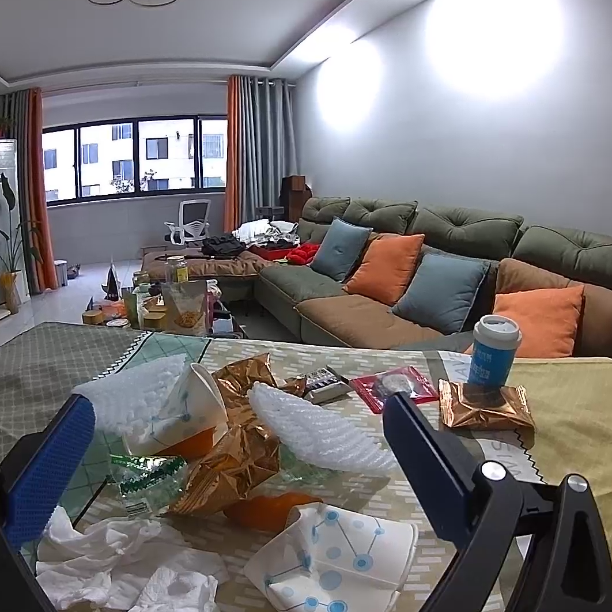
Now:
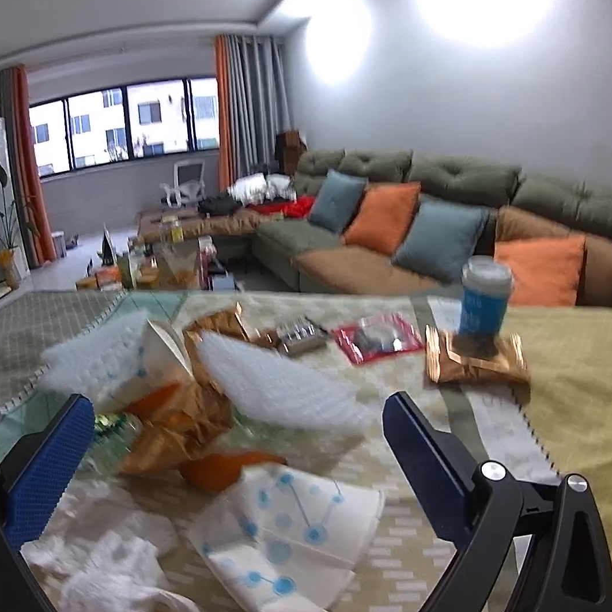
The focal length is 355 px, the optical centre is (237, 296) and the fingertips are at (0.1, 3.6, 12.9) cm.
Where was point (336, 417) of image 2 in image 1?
[369, 461]
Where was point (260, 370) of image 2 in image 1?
[311, 418]
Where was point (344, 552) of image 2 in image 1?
[389, 576]
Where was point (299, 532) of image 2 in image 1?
[348, 561]
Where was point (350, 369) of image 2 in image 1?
[371, 417]
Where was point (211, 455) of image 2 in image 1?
[257, 496]
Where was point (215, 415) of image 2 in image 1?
[262, 459]
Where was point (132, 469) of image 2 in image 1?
[184, 509]
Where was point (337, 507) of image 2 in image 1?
[379, 538]
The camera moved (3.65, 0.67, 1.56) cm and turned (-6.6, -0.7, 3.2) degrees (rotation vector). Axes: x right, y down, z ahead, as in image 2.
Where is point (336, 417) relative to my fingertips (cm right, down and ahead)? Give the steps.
Same point in image 1: (369, 461)
Lens distortion: too large to triangulate
Depth: about 17.7 cm
Right of the camera: about 5.3 cm
Down from the camera: about 6.5 cm
Offset = (right, down, depth) - fingertips = (5.3, 6.5, 17.7) - (0.1, 3.6, 12.9) = (5.2, 2.9, 4.8) cm
Between the fingers? no
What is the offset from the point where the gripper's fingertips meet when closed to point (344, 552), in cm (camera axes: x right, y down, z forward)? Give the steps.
Same point in image 1: (389, 576)
Lens distortion: too large to triangulate
Depth: about 12.0 cm
Right of the camera: about 4.7 cm
Down from the camera: about 11.2 cm
Offset = (right, down, depth) - fingertips = (4.7, 11.2, 12.0) - (0.1, 3.6, 12.9) = (4.6, 7.6, -0.9) cm
Between the fingers? no
